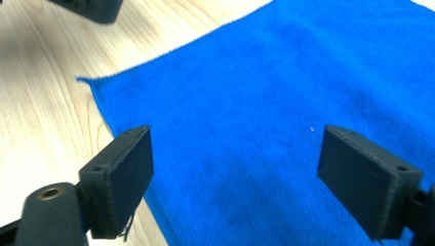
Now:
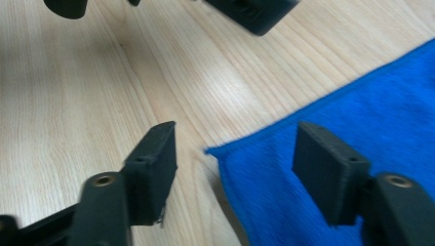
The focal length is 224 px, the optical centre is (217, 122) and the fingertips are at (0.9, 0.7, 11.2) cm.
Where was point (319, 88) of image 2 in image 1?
[187, 39]
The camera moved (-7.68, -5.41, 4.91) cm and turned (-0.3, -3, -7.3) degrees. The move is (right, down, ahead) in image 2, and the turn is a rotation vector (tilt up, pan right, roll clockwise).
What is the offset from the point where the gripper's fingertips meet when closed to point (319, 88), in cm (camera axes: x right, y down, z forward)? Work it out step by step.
In image 1: (187, 39)
Lens distortion: small
With the camera's turn undone = (187, 39) rotated by (0.3, 3, 7.3) degrees = (210, 36)
Disparity in x = 210 - 319 = -109 px
Pixels from centre = 210 - 217 = -7 px
Depth = (focal length · move right - pixels from centre · move ahead) / disparity = (224 · (-7.68) - (-7) · 4.91) / (-109) = (-1720.32 - (-34.37)) / (-109) = -1685.95 / (-109) = 15.5 cm
Right of the camera = (x - centre x) · depth / focal length = (319 - 217) · 15.5 / 224 = 7.1 cm
Down from the camera = (y - centre y) · depth / focal length = (88 - 122) · 15.5 / 224 = -2.4 cm
Offset = (right, down, depth) - fingertips = (7.1, -2.4, 15.5) - (0.9, 0.7, 11.2) = (6.2, -3.1, 4.3) cm
Between the fingers? no
